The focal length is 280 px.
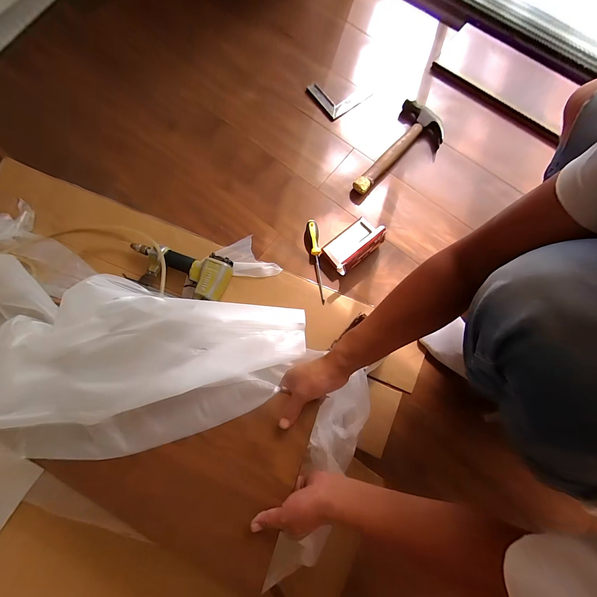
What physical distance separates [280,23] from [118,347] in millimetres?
898

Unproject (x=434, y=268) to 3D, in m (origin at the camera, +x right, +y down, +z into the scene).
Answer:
(0.193, -0.042, 0.393)

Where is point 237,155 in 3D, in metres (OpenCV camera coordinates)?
(-0.160, -0.379, 0.733)

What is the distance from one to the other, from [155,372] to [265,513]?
0.294 meters

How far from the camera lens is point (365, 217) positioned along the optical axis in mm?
681

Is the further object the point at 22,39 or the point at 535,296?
the point at 22,39

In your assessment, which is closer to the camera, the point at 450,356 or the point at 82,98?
the point at 450,356

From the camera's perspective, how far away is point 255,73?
0.758 meters

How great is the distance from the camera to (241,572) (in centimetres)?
42.0

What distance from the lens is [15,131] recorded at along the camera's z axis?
29.21 inches

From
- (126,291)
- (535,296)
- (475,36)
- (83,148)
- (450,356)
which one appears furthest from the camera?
(83,148)

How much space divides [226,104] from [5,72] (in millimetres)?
598

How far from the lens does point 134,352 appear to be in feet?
1.700

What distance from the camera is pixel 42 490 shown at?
591 millimetres

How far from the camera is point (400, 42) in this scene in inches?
30.61

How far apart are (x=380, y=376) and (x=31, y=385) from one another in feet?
2.214

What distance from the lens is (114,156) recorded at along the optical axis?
76.3cm

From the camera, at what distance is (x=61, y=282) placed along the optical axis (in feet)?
2.165

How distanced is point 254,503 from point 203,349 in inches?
10.30

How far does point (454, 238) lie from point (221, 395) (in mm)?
629

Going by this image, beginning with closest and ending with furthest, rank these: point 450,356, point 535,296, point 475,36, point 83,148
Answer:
point 535,296
point 450,356
point 475,36
point 83,148

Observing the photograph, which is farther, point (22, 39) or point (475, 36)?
point (22, 39)

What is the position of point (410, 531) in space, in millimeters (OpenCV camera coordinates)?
(140, 293, 349)
